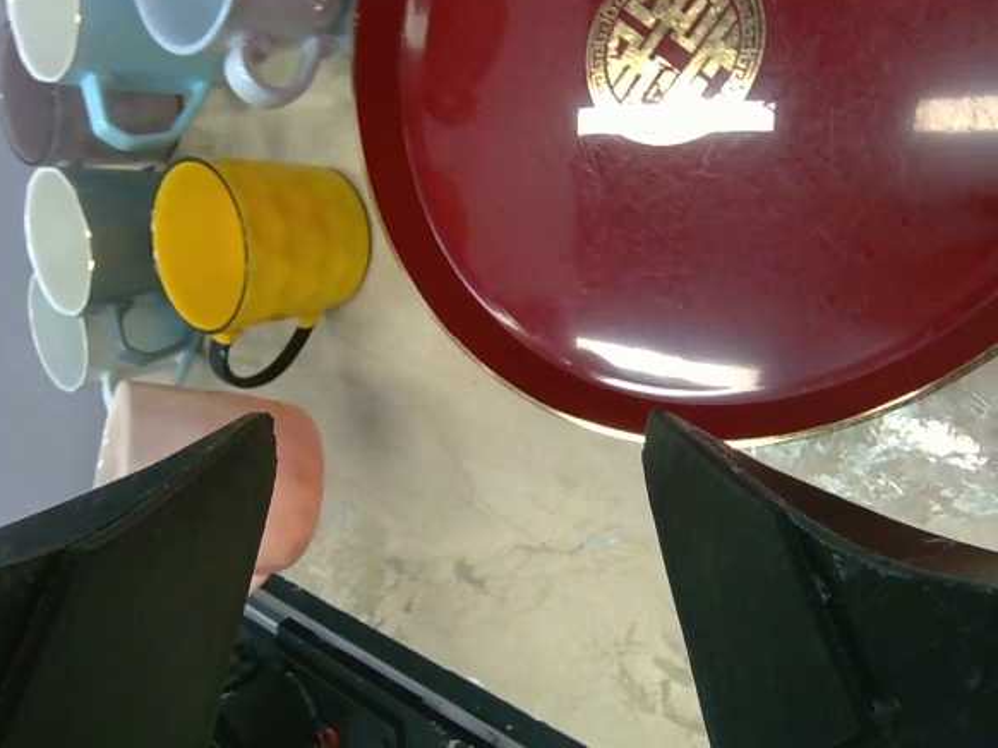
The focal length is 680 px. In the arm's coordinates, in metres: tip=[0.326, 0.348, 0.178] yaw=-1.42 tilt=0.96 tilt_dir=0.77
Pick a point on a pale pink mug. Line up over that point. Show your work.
Pale pink mug: at (153, 421)
Spot straight below the gripper: (708, 348)
Gap right in the image: about -0.175 m
Gap up in the image: about -0.030 m
Image right, in the arm's axes = (cos(yaw), sin(yaw)) = (cos(-1.42), sin(-1.42)) = (0.150, -0.989)
Image up, in the arm's axes = (-sin(yaw), cos(yaw)) = (0.989, 0.150)
Move = gap right * image right + gap up * image up = -0.175 * (0.150, -0.989) + (-0.030) * (0.989, 0.150) = (-0.056, 0.169) m
Target = tip + move = (0.326, 0.348) + (-0.056, 0.169) = (0.270, 0.517) m
Distance to move = sqrt((-0.056)^2 + 0.169^2) = 0.178 m
Lined up already (within 0.02 m)? 0.178 >= 0.02, so no
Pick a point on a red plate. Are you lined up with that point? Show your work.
Red plate: at (683, 177)
Spot straight below the gripper: (708, 348)
Gap right in the image: about -0.012 m
Gap up in the image: about 0.067 m
Image right, in the arm's axes = (cos(yaw), sin(yaw)) = (cos(-1.42), sin(-1.42)) = (0.150, -0.989)
Image up, in the arm's axes = (-sin(yaw), cos(yaw)) = (0.989, 0.150)
Move = gap right * image right + gap up * image up = -0.012 * (0.150, -0.989) + 0.067 * (0.989, 0.150) = (0.064, 0.022) m
Target = tip + move = (0.326, 0.348) + (0.064, 0.022) = (0.390, 0.370) m
Distance to move = sqrt(0.064^2 + 0.022^2) = 0.068 m
Lined up (within 0.02 m)? 0.068 >= 0.02, so no
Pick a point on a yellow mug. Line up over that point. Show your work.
Yellow mug: at (256, 241)
Spot straight below the gripper: (708, 348)
Gap right in the image: about -0.182 m
Gap up in the image: about 0.043 m
Image right, in the arm's axes = (cos(yaw), sin(yaw)) = (cos(-1.42), sin(-1.42)) = (0.150, -0.989)
Image up, in the arm's axes = (-sin(yaw), cos(yaw)) = (0.989, 0.150)
Move = gap right * image right + gap up * image up = -0.182 * (0.150, -0.989) + 0.043 * (0.989, 0.150) = (0.015, 0.186) m
Target = tip + move = (0.326, 0.348) + (0.015, 0.186) = (0.341, 0.534) m
Distance to move = sqrt(0.015^2 + 0.186^2) = 0.187 m
Lined up already (within 0.02 m)? 0.187 >= 0.02, so no
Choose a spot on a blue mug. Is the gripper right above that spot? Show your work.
Blue mug: at (78, 26)
Spot straight below the gripper: (708, 348)
Gap right in the image: about -0.260 m
Gap up in the image: about 0.144 m
Image right, in the arm's axes = (cos(yaw), sin(yaw)) = (cos(-1.42), sin(-1.42)) = (0.150, -0.989)
Image up, in the arm's axes = (-sin(yaw), cos(yaw)) = (0.989, 0.150)
Move = gap right * image right + gap up * image up = -0.260 * (0.150, -0.989) + 0.144 * (0.989, 0.150) = (0.103, 0.279) m
Target = tip + move = (0.326, 0.348) + (0.103, 0.279) = (0.429, 0.627) m
Distance to move = sqrt(0.103^2 + 0.279^2) = 0.297 m
Lined up (within 0.02 m)? 0.297 >= 0.02, so no
